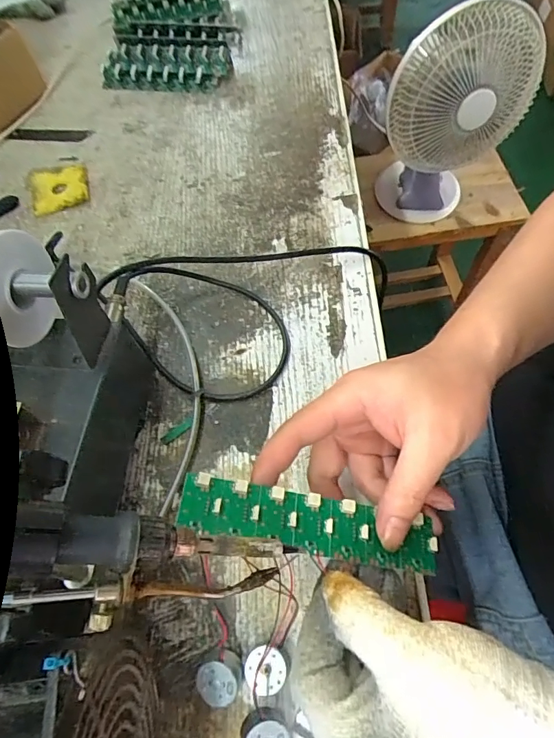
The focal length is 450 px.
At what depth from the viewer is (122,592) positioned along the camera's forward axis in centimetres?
17.6

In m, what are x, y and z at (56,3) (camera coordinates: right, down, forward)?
(-0.291, -0.482, 0.597)

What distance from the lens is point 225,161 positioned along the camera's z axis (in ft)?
1.49

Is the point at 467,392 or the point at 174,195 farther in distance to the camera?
the point at 174,195

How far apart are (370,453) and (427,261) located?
37.72 inches

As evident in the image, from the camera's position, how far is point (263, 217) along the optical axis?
1.366 ft

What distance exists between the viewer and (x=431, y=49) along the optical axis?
56.5 cm

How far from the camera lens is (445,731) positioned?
16.4cm

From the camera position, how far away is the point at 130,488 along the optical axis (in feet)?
1.03

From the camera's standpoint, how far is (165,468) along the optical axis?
31.9 cm

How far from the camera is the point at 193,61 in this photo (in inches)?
19.43

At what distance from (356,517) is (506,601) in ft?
0.69

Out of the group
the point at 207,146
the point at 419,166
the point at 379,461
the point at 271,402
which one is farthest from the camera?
the point at 419,166

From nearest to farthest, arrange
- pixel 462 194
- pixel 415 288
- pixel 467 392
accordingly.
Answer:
pixel 467 392
pixel 462 194
pixel 415 288

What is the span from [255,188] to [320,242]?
0.09 meters

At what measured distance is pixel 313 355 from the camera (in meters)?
0.35

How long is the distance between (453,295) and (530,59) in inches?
20.80

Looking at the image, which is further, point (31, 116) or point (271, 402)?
point (31, 116)

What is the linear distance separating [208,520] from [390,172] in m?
0.79

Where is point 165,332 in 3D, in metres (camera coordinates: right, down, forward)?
(-0.091, -0.030, 0.370)

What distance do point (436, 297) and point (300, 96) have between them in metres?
0.68

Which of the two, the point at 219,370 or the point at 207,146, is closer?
the point at 219,370

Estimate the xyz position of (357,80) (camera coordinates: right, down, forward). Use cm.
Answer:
(19.0, -67.9, 106.5)
